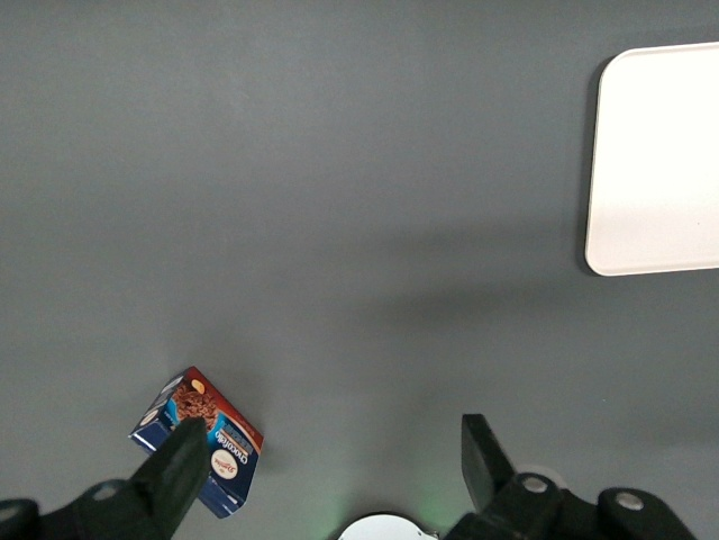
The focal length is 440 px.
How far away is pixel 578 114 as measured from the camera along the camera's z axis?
1.571 ft

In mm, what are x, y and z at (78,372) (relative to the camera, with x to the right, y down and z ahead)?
(-385, 131, 585)

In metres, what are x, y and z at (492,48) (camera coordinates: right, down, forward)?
(0.137, -0.238, 0.456)

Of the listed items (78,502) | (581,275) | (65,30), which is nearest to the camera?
(78,502)

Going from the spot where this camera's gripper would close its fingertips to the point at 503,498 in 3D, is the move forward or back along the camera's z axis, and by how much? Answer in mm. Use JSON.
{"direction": "back", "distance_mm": 65}

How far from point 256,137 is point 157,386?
1.187 feet

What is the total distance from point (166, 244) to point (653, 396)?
0.688 meters

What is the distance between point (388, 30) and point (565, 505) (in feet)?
1.524

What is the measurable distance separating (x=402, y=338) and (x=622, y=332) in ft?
0.972

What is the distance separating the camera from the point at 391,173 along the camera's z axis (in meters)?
0.499

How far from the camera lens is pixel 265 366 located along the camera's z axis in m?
0.589

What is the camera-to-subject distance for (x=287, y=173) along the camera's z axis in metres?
0.498

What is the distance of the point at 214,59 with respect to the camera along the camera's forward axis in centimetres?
45.6

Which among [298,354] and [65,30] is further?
[298,354]

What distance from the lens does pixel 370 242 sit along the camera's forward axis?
52.9cm

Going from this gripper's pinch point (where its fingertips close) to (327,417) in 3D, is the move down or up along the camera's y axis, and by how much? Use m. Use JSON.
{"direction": "down", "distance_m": 0.149}

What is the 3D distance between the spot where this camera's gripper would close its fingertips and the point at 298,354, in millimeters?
430

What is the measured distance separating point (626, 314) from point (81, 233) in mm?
696

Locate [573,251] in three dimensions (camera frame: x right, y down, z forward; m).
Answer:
(0.263, -0.030, 0.541)

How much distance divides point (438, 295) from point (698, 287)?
1.107ft

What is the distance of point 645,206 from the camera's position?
0.521 m

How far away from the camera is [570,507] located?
10.1 centimetres

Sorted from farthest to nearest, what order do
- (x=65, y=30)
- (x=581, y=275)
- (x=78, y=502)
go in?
(x=581, y=275) > (x=65, y=30) > (x=78, y=502)

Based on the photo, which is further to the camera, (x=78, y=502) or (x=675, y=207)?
(x=675, y=207)

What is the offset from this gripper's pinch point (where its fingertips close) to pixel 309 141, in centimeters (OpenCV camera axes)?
(-4.7, -20.2, 32.2)

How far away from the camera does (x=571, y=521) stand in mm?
97
